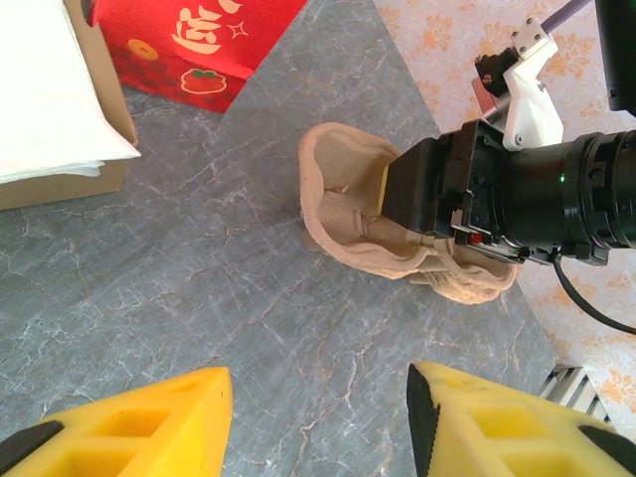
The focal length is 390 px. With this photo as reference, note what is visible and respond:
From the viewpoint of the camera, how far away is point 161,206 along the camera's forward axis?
0.946 feet

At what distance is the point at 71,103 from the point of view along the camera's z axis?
0.773 feet

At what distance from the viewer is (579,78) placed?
0.472m

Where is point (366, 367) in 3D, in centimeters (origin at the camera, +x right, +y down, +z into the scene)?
(4.7, 11.2, 34.3)

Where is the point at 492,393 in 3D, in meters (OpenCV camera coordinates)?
(0.034, 0.029, 0.073)

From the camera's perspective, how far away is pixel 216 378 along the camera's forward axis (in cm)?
8.5

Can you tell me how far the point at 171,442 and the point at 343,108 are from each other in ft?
1.411

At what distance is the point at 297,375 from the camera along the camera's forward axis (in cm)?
30.4

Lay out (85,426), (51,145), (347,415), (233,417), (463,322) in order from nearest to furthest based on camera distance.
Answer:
(85,426)
(51,145)
(233,417)
(347,415)
(463,322)

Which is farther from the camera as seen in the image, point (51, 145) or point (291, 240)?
point (291, 240)

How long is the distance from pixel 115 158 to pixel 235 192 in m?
0.122

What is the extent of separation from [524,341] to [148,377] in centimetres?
45.0

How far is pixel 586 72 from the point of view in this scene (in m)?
0.466

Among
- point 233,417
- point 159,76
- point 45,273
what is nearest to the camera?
point 45,273

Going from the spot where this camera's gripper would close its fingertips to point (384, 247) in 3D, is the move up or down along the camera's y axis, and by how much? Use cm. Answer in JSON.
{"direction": "up", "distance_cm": 2.9}

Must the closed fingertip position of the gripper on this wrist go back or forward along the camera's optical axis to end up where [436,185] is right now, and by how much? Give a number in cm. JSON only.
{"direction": "forward", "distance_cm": 14.1}

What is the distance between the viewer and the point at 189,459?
0.229 feet

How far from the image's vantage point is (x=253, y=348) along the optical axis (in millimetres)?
292

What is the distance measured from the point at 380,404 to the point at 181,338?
0.594 feet

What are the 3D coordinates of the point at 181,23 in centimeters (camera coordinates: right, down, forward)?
(-8.6, -14.2, 25.4)

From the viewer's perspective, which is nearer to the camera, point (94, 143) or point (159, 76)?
point (94, 143)

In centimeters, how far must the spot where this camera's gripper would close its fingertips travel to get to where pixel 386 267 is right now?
16.7

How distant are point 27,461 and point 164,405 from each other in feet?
0.068

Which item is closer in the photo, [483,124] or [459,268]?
[483,124]

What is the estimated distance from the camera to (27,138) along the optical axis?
199 mm

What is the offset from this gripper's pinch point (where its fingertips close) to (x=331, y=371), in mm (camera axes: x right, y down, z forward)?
(14, 74, 228)

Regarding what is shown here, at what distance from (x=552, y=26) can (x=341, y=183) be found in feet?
0.531
